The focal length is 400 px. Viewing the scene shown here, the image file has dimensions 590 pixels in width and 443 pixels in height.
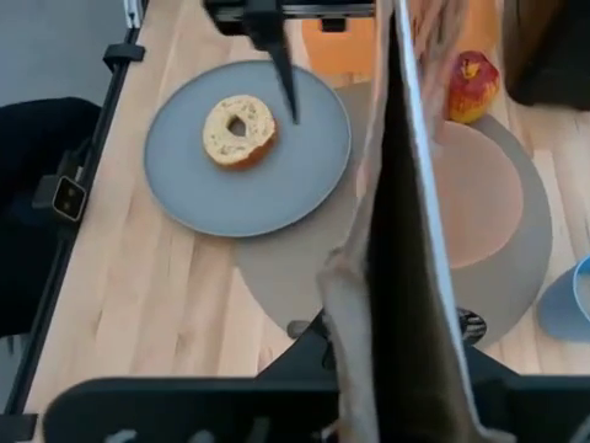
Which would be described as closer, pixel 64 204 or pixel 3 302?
pixel 64 204

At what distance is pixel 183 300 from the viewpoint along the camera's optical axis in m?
0.455

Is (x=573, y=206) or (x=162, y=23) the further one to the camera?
(x=162, y=23)

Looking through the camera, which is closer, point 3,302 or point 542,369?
point 542,369

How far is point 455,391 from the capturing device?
0.158ft

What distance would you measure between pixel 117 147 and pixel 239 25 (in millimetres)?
308

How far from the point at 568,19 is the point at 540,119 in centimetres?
13.3

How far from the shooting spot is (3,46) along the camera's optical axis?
6.198 ft

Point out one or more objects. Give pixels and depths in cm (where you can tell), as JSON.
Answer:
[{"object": "metal spoon", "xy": [298, 329]}, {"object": "red apple", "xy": [473, 86], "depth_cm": 44.0}]

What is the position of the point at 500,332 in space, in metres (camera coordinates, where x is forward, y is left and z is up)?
(0.403, -0.219, -0.118)

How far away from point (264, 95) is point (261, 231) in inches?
8.18

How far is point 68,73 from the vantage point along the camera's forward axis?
1.784 m

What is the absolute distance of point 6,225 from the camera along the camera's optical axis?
0.770 metres

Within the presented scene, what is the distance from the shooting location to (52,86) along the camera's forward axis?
5.774 feet

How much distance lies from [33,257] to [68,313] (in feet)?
1.206

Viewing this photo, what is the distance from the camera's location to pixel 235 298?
450 millimetres

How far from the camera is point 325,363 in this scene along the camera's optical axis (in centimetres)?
6.3

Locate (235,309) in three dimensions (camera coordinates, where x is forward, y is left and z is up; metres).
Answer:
(0.445, 0.064, -0.097)
